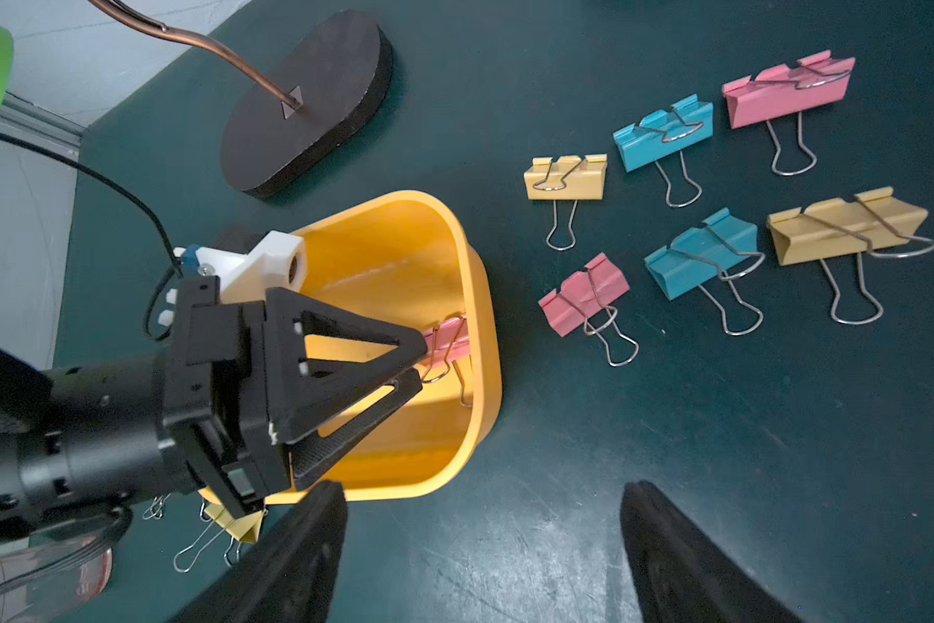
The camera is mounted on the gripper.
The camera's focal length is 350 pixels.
**How far ahead of the fingertips, in the direction they point, is the pale yellow clip at 565,175? (Unit: cm) Leave out the unit.**
16.8

**what correction lines the end effector up with the large yellow clip at 846,226? horizontal and vertical
(Unit: cm)**
18.2 right, 4.4 up

**how far is the hand from the pink clip at 786,94 at the finger tips
(Unit: cm) Leave out the unit.**
26.3

**How far does the hand need to go straight ahead to be even with the large yellow clip at 846,226? (Unit: cm) Leave out the unit.**
10.8

